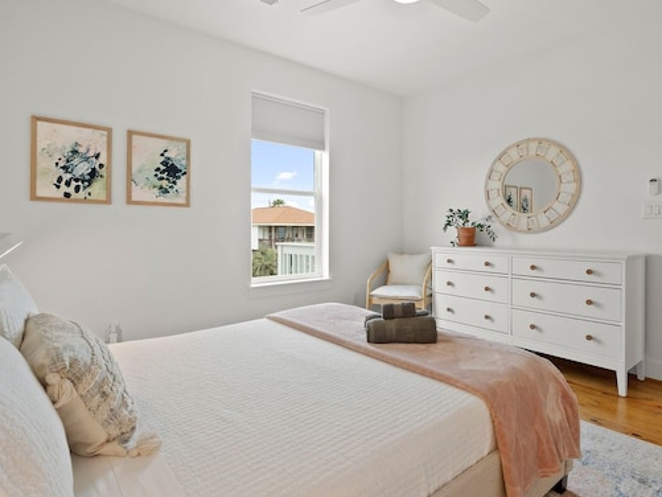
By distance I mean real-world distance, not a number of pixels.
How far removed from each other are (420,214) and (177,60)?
9.54ft

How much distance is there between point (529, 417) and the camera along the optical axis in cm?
152

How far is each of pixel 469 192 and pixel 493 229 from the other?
472mm

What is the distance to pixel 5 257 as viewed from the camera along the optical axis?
2.60 metres

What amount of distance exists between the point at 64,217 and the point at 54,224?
68 mm

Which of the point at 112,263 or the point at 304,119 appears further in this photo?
the point at 304,119

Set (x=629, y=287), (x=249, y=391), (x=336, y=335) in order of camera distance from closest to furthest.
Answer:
(x=249, y=391), (x=336, y=335), (x=629, y=287)

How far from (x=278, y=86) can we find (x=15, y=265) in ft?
8.06

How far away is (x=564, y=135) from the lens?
345 cm

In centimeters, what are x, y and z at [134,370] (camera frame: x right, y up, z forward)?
(-81, -51, 173)

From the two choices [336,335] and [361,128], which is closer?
[336,335]

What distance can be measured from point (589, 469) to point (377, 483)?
1.53m

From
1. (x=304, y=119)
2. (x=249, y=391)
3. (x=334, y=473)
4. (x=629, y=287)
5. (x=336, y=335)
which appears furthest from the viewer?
(x=304, y=119)

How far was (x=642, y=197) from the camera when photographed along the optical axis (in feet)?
10.0

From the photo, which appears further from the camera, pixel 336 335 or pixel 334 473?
pixel 336 335

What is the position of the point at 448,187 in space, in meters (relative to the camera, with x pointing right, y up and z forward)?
(1.29, 0.67, 4.38)

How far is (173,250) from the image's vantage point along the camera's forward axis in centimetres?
323

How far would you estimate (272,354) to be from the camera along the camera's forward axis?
6.23ft

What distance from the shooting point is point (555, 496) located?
1.78 metres

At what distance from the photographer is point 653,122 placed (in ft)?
9.73

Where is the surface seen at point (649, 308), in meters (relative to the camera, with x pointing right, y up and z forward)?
(2.44, -0.46, 3.04)

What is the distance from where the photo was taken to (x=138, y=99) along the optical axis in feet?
9.94

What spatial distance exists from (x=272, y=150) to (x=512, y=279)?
8.06ft
